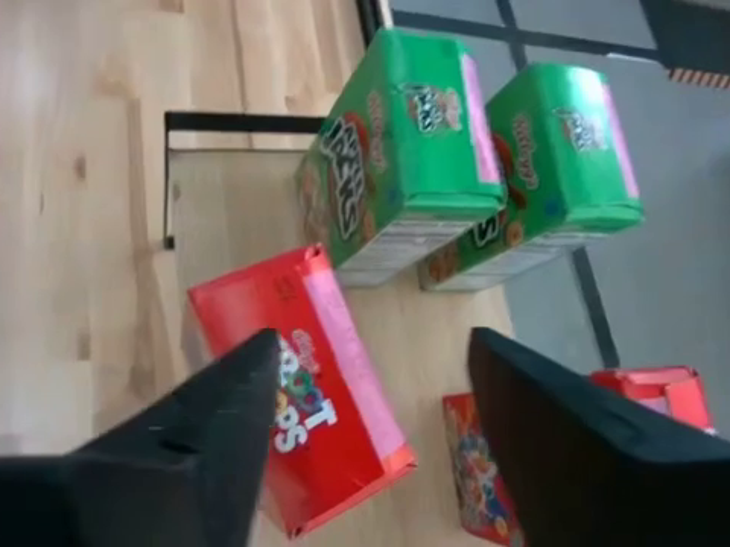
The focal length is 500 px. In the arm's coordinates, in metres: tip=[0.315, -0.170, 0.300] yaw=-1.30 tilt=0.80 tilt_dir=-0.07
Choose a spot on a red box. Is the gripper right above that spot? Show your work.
Red box: pixel (318, 386)
Spot straight below the gripper: (342, 379)
Error right in the image ≈ -0.007 m
Error up in the image ≈ -0.002 m
Image right, in the arm's axes = (cos(yaw), sin(yaw)) = (cos(-1.30), sin(-1.30)) = (0.267, -0.964)
Image up, in the arm's axes = (-sin(yaw), cos(yaw)) = (0.964, 0.267)
Move = error right × image right + error up × image up = -0.007 × (0.267, -0.964) + (-0.002) × (0.964, 0.267) = (-0.004, 0.006) m
Goal = tip + move = (0.315, -0.170) + (-0.004, 0.006) = (0.311, -0.164) m
Distance to move = √((-0.004)² + 0.006²) = 0.007 m
Lined up (within 0.02 m)? 0.007 < 0.02, so yes
